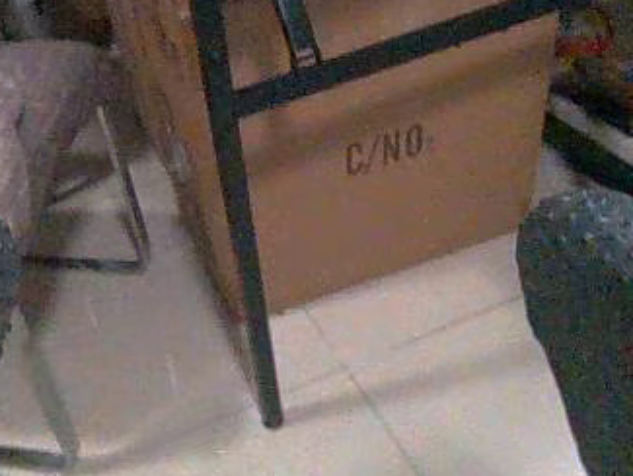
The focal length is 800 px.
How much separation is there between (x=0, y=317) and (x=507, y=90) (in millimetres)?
1017

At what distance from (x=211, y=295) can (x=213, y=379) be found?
0.15 metres

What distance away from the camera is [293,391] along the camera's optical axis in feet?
3.48

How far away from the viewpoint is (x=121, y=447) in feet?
3.30

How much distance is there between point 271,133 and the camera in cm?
93.2

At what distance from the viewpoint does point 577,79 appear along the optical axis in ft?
4.12

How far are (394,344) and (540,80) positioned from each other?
39.4 centimetres

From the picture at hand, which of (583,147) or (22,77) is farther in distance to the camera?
(583,147)

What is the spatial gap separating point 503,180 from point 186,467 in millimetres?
581

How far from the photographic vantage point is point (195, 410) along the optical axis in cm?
104.2

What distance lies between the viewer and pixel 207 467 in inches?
38.83

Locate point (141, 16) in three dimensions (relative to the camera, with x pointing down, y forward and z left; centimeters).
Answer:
(-29.8, 103.6, 23.6)

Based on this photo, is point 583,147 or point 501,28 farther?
point 583,147

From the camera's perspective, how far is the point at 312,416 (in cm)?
103.5

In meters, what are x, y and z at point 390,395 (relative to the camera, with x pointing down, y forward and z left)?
(0.198, 1.054, -0.090)

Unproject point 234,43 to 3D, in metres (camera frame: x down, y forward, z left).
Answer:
(-0.198, 0.800, 0.084)

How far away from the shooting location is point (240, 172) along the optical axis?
2.571ft

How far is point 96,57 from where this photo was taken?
37.85 inches
